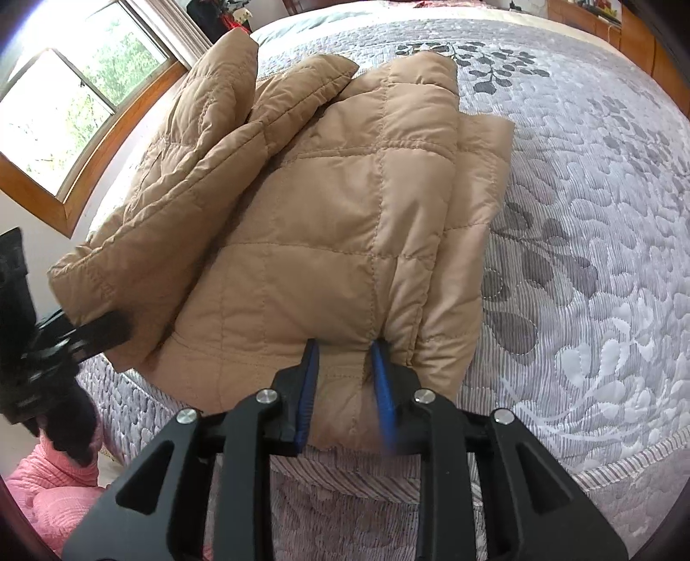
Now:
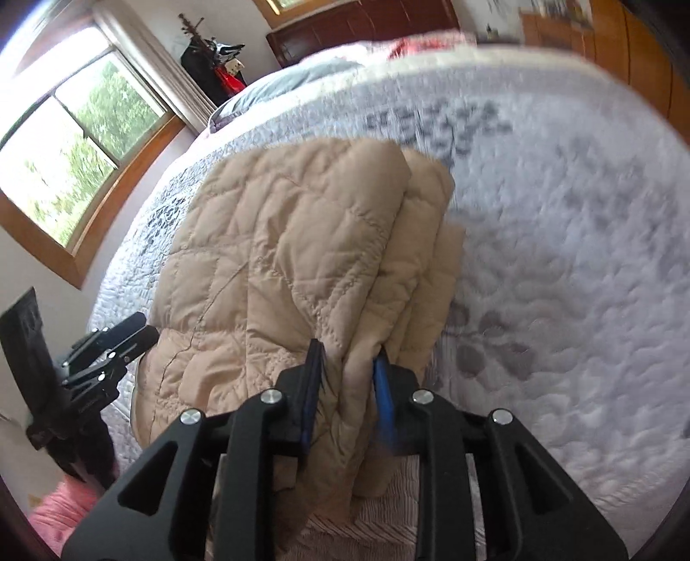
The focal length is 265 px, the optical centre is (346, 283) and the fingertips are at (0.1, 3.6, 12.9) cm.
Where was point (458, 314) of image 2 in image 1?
[519, 218]
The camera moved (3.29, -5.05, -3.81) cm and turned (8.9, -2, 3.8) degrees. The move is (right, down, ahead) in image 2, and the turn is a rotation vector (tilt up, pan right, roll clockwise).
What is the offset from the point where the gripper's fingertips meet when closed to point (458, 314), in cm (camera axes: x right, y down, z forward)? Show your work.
Same point in image 1: (519, 218)
Lens distortion: too large to triangulate
Estimated depth ≈ 18.2 cm
Right of the camera ≈ 8.3 cm
Down from the camera ≈ 2.3 cm
Offset = (right, down, depth) − fingertips = (8.3, 2.3, 18.2) − (0.1, 3.6, 12.9) = (8.2, -1.3, 5.3) cm
Would closing now pinch that exact spot? no
